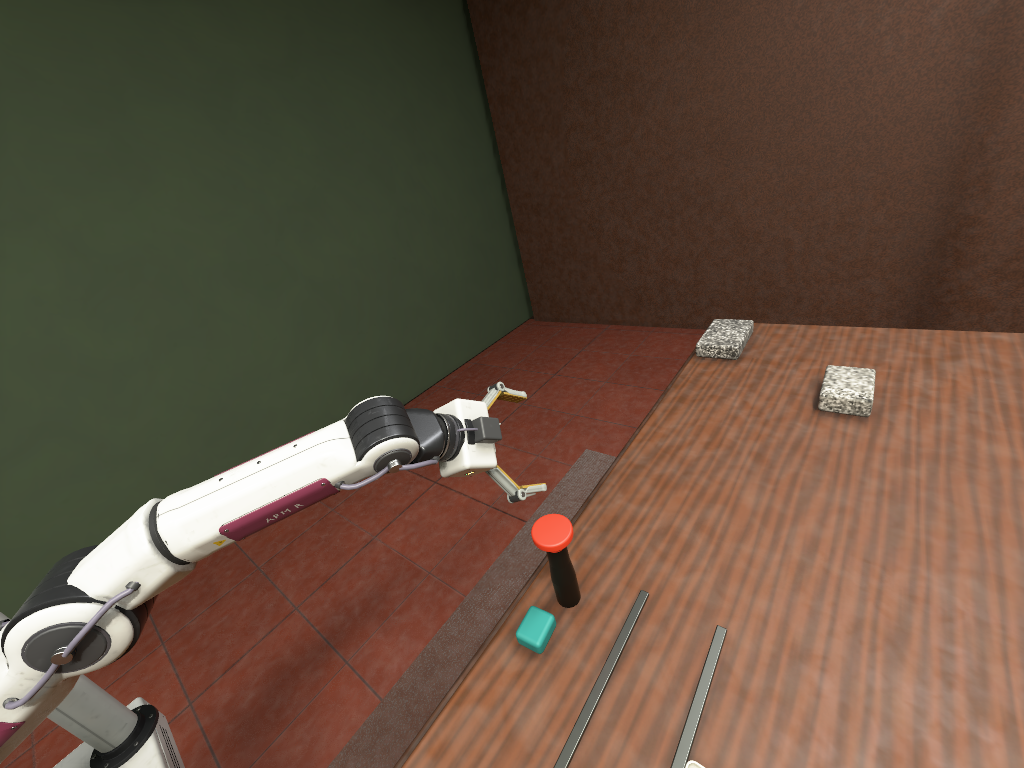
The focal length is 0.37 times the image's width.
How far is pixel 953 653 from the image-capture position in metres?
0.552

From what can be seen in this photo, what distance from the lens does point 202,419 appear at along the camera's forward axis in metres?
2.377

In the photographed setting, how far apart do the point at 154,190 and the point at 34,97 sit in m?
0.468

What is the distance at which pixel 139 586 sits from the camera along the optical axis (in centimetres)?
40.1

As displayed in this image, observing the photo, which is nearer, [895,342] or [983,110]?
[895,342]

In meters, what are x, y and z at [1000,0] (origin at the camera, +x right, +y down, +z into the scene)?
(2.203, -1.730, 1.853)

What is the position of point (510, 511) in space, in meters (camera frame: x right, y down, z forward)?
(-0.008, 0.660, 2.127)

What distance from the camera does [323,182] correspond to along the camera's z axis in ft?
8.913

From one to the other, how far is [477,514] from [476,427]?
1736mm

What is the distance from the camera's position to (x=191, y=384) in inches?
91.13

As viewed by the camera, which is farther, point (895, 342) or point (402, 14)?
point (402, 14)

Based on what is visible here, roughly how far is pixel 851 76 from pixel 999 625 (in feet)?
9.386

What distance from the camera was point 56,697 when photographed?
0.418m

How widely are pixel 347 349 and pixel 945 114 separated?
3.717m

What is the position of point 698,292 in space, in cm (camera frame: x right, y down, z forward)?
(149.8, -73.5, 329.9)

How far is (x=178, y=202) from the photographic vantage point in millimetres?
2165

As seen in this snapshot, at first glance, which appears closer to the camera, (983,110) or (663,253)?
(983,110)

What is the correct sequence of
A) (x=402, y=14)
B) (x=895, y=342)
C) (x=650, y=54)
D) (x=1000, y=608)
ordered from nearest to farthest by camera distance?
(x=1000, y=608)
(x=895, y=342)
(x=650, y=54)
(x=402, y=14)

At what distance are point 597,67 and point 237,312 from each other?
294.3 centimetres

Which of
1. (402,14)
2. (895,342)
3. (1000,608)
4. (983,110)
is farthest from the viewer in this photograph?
(402,14)

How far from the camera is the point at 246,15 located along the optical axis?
228.0 cm

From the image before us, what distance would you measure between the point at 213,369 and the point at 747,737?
280.8 cm

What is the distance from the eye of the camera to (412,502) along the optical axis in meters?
2.360
